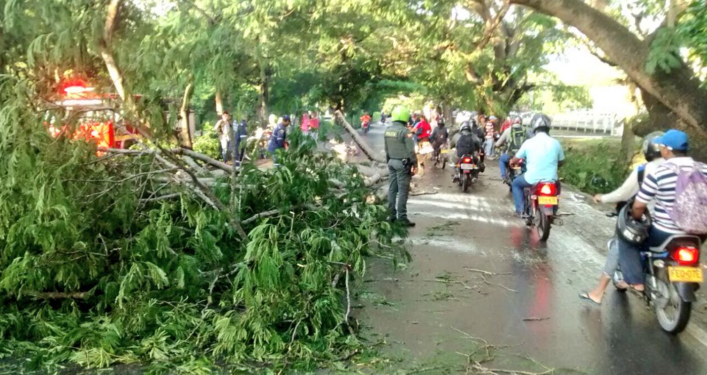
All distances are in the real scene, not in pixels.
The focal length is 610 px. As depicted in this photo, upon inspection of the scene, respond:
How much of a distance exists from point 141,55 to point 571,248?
6167 millimetres

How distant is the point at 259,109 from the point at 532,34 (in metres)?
17.1

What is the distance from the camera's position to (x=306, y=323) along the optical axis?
5.03 metres

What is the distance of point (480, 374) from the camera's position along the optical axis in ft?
14.5

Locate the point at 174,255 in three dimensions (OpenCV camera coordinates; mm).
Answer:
(-1641, 624, 5586)

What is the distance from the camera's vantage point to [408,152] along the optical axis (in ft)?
30.9

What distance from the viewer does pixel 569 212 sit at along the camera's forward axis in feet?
38.4

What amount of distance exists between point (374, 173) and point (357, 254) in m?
6.90

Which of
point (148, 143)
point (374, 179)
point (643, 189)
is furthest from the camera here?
point (374, 179)

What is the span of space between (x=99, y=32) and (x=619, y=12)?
16.3 metres

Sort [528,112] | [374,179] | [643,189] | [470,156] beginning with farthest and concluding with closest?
1. [528,112]
2. [470,156]
3. [374,179]
4. [643,189]

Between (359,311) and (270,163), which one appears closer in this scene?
(359,311)

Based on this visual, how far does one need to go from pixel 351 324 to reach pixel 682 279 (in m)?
2.75

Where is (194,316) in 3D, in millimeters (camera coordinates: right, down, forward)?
(-1358, 1107, 5211)

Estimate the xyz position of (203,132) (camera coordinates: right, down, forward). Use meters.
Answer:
(-4.66, -1.71, 18.97)

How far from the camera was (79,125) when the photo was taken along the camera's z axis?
5812 mm

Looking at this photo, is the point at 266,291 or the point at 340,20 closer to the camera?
the point at 266,291

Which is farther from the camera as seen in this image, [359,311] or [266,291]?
[359,311]

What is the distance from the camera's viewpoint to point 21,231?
17.2 feet

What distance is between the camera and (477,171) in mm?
15109

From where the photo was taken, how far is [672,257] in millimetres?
5078

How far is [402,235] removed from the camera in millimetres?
6895

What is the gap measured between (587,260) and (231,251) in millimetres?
4649
